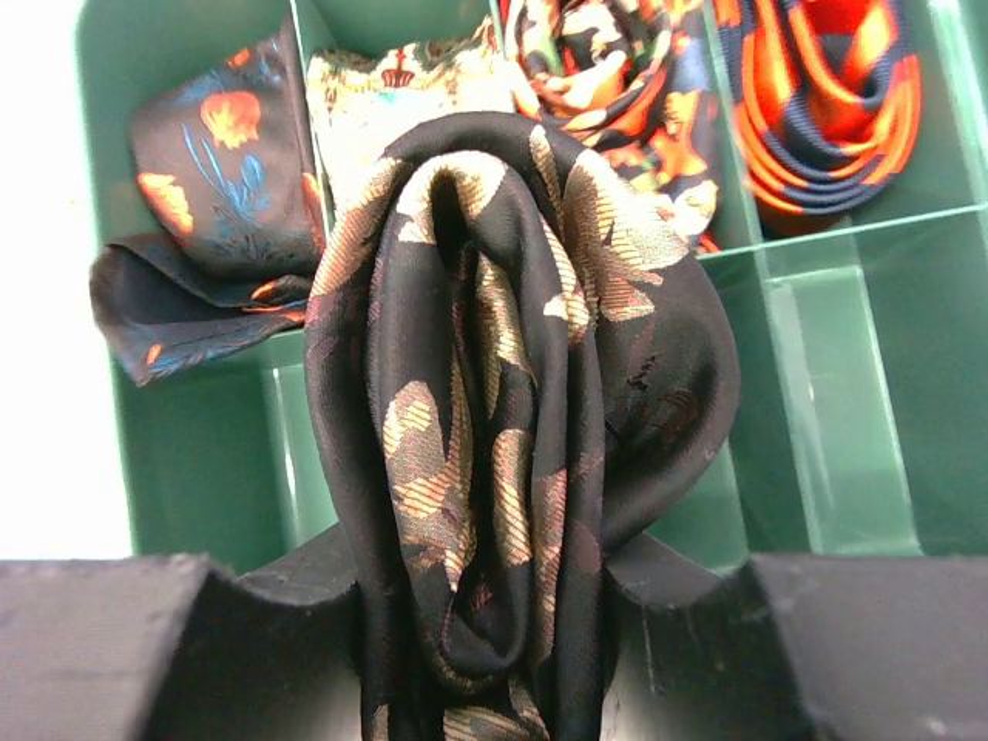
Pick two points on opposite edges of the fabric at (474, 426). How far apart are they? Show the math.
Actual span: about 6.1 cm
Edges: (314, 426), (729, 426)
Apparent span = 729 - 314 = 415 px
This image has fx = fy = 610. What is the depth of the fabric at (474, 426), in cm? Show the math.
Depth = focal length * actual span / apparent span = 610 * 6.1 / 415 = 9.0 cm
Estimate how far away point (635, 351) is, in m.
0.092
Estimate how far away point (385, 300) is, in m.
0.081
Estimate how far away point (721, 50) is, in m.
0.171
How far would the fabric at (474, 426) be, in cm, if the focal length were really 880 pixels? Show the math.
Depth = focal length * actual span / apparent span = 880 * 6.1 / 415 = 12.9 cm
